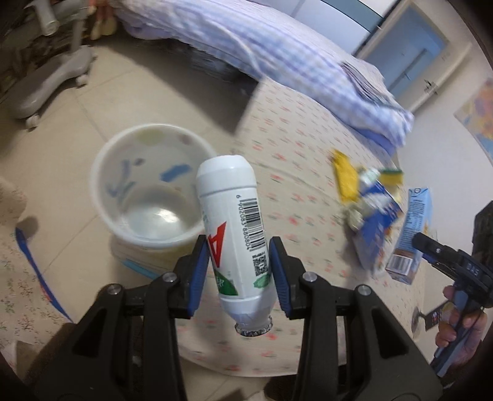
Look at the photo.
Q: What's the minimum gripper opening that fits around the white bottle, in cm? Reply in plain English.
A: About 3.1 centimetres across.
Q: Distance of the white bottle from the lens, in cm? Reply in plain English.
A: It's about 10.1 centimetres away.
